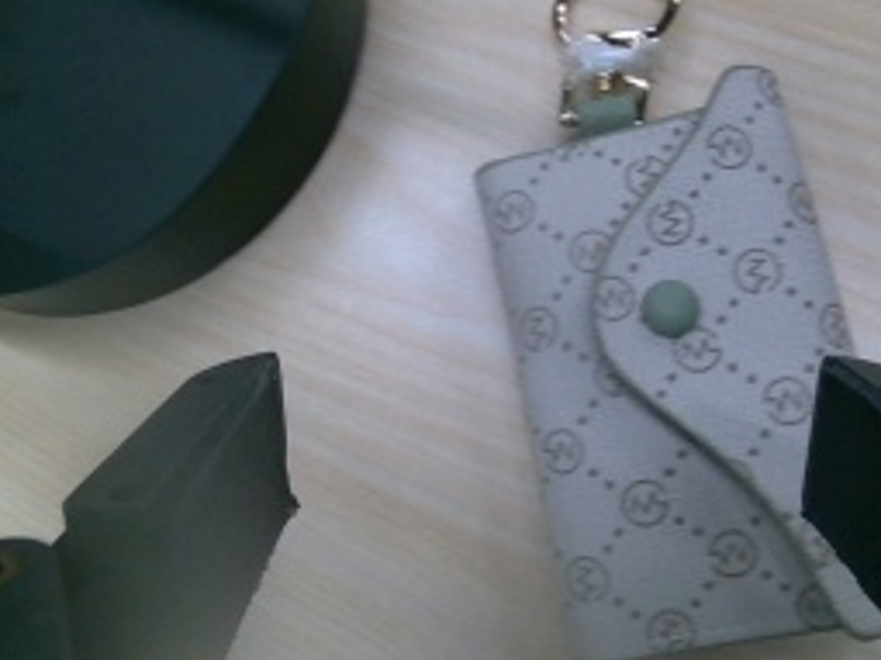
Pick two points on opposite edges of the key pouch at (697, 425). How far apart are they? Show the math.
Actual size ≈ 9.9 cm
Edge pixels: (635, 127), (742, 638)
Size in pixels = √((742 − 635)² + (638 − 127)²) = 522 px
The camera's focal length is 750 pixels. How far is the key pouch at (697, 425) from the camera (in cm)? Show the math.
Depth = focal length × actual size / size in pixels = 750 × 9.9 / 522 = 14.2 cm
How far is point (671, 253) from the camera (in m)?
0.139
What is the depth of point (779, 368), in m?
0.134
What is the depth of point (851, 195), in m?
0.161
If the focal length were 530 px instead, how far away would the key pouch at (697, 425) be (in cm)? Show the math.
Depth = focal length × actual size / size in pixels = 530 × 9.9 / 522 = 10.1 cm
